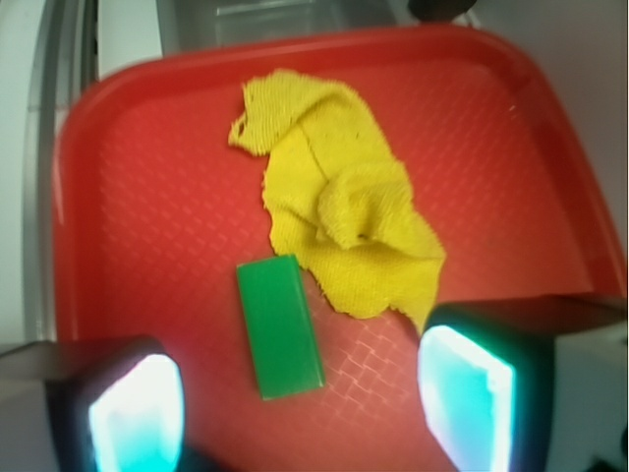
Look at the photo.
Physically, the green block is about 5.9 cm in length.
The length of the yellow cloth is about 13.6 cm.
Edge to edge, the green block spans 2.8 cm.
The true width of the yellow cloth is 7.4 cm.
